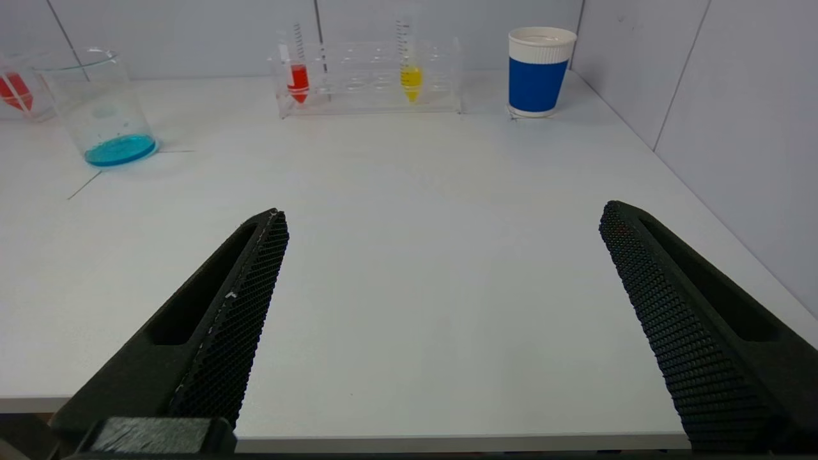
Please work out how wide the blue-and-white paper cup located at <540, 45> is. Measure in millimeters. 62 mm
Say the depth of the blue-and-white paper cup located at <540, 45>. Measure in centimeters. 45 cm
